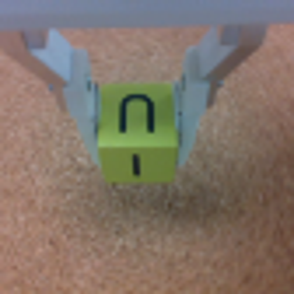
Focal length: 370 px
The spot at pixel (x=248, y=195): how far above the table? Its height is 0 mm.
